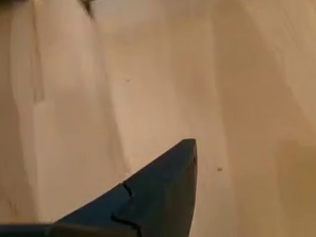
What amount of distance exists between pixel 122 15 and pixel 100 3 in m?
0.017

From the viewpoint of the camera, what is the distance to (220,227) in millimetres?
130

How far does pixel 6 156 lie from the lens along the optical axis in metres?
0.352

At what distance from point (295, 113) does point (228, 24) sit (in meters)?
0.061

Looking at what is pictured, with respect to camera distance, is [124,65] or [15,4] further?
[15,4]

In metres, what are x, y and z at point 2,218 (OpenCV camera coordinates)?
(-0.124, 0.081, 0.325)

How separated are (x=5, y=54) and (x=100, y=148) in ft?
0.555

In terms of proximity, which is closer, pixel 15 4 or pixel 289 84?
pixel 289 84

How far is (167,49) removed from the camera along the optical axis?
0.574 feet

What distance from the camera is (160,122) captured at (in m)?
0.157

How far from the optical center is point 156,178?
0.259ft

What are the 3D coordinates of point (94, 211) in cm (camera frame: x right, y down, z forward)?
(-1.1, 1.7, 6.7)

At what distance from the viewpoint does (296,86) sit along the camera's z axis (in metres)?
0.145

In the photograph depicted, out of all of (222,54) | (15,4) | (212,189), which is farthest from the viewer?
(15,4)

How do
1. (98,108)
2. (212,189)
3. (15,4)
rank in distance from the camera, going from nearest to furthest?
1. (212,189)
2. (98,108)
3. (15,4)

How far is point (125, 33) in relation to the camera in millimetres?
187

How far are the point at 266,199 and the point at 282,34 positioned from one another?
0.082 meters

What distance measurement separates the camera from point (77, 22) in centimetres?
41.0

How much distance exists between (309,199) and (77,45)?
0.324 m

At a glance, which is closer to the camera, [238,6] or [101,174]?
[238,6]

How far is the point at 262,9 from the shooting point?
0.560 feet

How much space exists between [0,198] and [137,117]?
0.221m

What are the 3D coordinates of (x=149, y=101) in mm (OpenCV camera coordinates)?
(-3, -8, 164)
